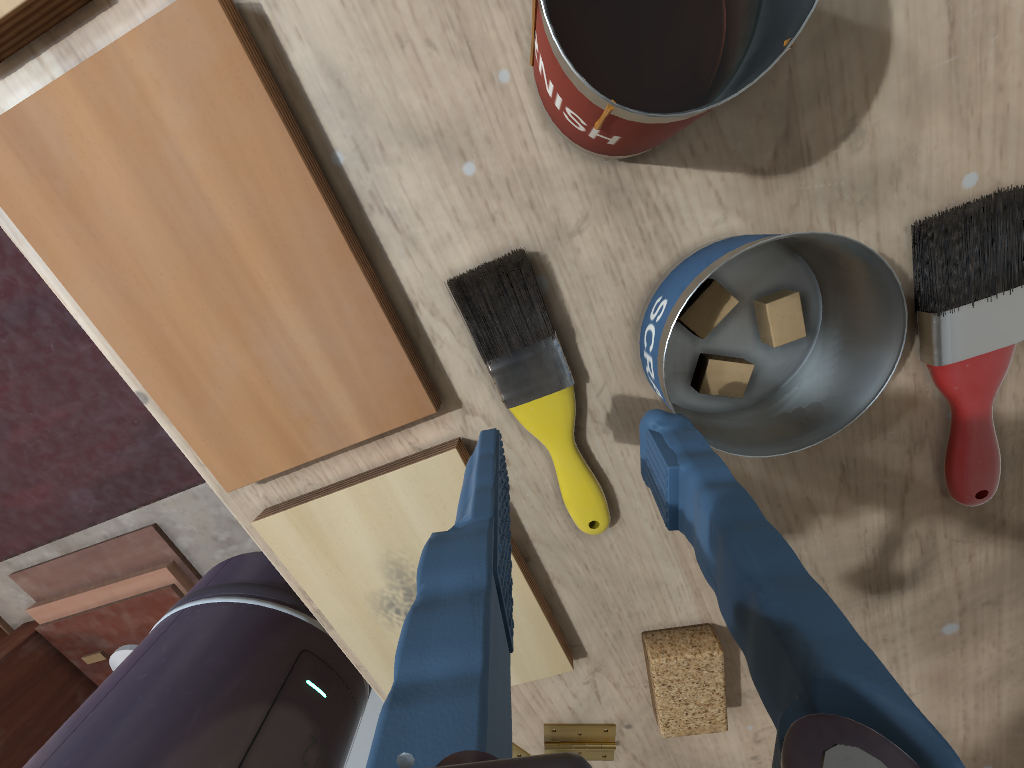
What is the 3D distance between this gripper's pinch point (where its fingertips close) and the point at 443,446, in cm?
10.1

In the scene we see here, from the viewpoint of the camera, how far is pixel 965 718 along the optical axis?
391mm

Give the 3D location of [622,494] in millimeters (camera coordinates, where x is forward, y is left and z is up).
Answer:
(308, -88, -88)

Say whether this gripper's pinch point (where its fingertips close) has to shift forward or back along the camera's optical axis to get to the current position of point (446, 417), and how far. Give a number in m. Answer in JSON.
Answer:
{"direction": "forward", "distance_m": 0.089}

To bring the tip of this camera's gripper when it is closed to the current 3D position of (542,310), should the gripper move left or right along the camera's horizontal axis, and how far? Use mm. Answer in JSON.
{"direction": "right", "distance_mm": 22}

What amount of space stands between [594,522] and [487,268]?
21.1 centimetres

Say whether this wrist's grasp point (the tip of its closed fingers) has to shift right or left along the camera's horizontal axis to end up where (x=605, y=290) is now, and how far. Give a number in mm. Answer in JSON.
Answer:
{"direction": "right", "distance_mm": 64}

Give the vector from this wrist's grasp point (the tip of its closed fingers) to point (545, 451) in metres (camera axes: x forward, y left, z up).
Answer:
(0.097, -0.029, -0.013)

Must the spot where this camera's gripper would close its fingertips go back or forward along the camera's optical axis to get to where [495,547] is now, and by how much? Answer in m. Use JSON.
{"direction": "back", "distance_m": 0.081}

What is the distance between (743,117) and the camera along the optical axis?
21.8 cm

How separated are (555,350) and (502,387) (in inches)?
1.71

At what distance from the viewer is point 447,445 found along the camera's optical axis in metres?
0.288

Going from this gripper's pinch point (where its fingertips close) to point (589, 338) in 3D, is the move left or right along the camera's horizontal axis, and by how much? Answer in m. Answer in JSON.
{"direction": "right", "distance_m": 0.056}

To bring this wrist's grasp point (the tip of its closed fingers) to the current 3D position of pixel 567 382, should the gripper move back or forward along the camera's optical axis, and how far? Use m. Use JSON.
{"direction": "forward", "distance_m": 0.060}

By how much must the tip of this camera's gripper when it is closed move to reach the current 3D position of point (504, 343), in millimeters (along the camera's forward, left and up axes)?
(52, 2, 64)

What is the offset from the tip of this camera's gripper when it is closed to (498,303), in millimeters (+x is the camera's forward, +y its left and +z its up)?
(42, 5, 88)

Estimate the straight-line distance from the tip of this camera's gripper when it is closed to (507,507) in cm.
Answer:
3.6

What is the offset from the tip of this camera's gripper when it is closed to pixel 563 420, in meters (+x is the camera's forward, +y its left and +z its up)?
(0.071, -0.039, 0.013)

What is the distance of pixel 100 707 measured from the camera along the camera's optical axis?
36.9cm

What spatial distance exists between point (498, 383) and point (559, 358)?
0.044m
